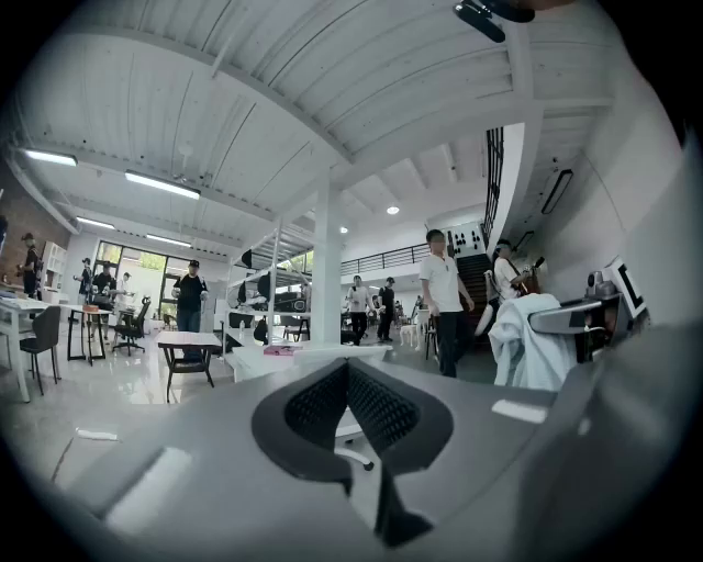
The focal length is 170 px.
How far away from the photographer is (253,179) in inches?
81.27

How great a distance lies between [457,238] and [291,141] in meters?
8.488

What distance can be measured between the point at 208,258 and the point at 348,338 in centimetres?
493.2

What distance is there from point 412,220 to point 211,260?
26.961 ft

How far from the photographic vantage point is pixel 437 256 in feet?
5.093

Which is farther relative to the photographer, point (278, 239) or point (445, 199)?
point (445, 199)

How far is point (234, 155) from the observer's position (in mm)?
1584

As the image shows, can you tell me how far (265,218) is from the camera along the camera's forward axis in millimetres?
2826

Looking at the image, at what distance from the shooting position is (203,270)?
4032 mm

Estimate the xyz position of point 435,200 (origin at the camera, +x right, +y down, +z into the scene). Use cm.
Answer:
(408.2, -373.3, 694.4)

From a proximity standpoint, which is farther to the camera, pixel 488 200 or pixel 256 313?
pixel 488 200

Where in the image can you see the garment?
(527, 350)

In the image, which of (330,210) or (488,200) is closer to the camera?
(330,210)

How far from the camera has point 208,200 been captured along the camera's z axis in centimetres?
205.9

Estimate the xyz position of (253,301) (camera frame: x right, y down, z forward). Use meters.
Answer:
(-1.198, 0.282, 1.890)

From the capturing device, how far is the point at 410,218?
7456 mm

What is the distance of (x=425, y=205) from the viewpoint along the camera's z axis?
23.497 ft

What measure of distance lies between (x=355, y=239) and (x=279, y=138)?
7176 mm
